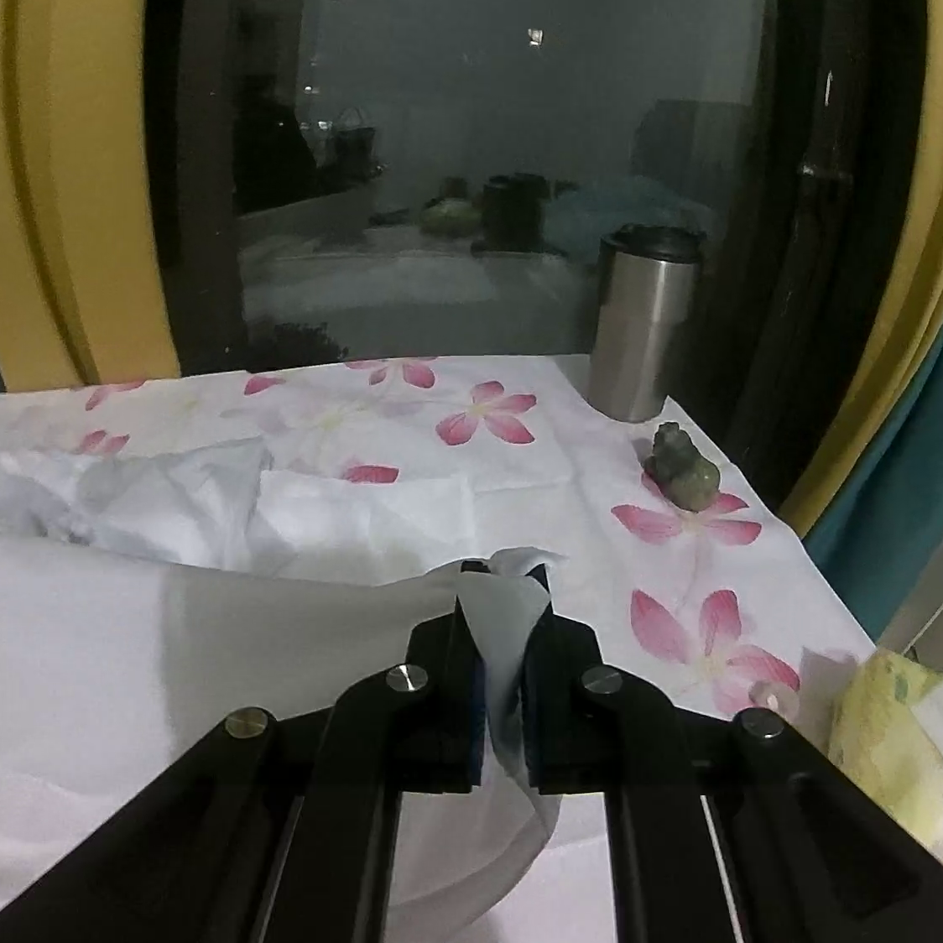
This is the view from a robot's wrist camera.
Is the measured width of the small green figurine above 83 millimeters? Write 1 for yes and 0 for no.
0
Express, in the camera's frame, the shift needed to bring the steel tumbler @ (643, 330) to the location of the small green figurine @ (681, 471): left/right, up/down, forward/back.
13 millimeters right, 108 millimeters down, 46 millimeters back
